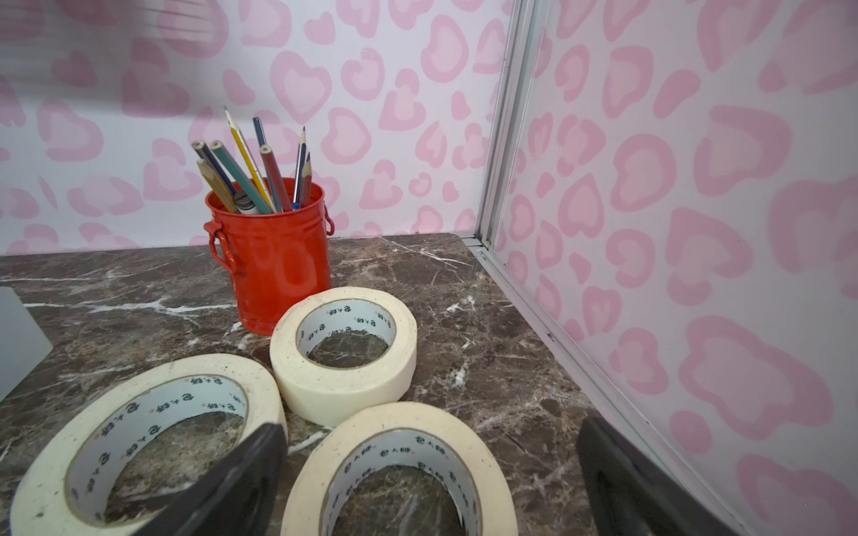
is the red pen pot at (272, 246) more right than the gripper fingers
[A] No [B] Yes
=> A
Determine if the end effector, advanced 20 centimeters along its pointing direction, would still be short of the red pen pot.
[A] No [B] Yes
=> A
